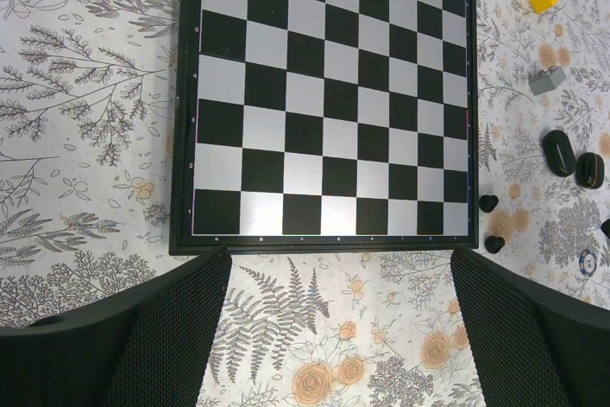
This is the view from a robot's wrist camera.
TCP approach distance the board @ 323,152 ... 169mm.
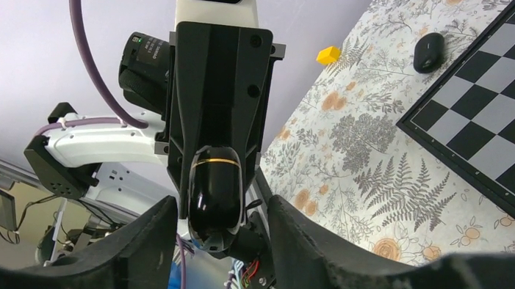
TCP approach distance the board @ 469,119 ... 174mm.
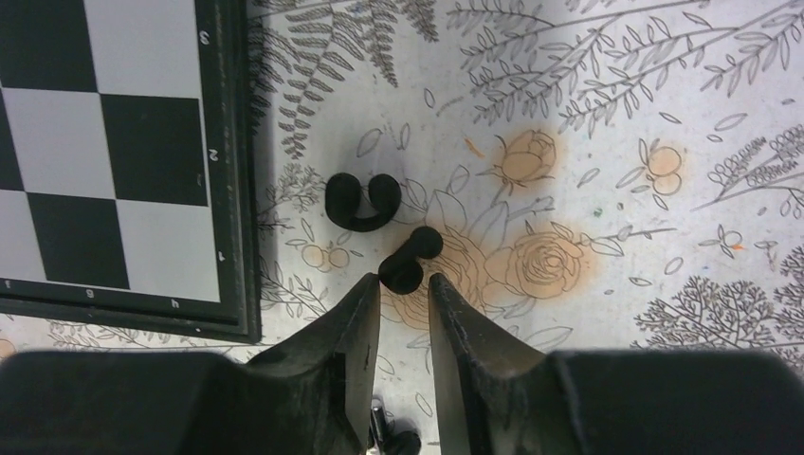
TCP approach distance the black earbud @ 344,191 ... 19mm.
